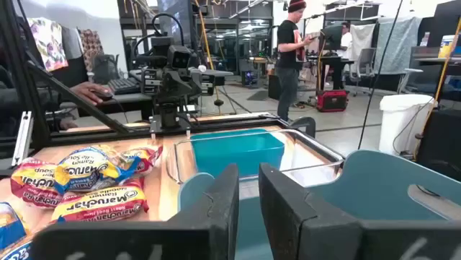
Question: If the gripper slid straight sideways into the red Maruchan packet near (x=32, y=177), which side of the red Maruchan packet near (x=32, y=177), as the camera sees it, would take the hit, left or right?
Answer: Right.

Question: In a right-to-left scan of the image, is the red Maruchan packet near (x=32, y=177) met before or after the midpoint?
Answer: After.

